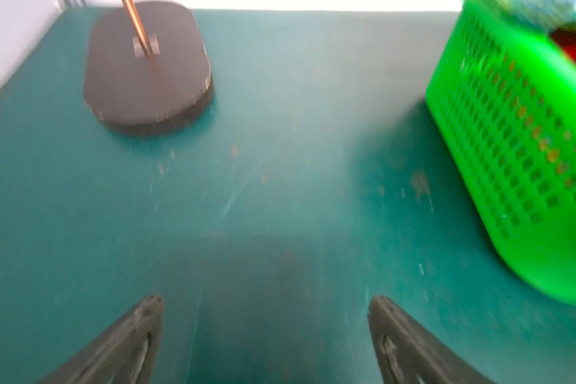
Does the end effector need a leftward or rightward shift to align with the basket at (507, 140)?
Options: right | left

right

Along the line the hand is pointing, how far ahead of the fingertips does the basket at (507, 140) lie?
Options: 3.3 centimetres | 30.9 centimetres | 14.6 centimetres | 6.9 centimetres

6.9 centimetres

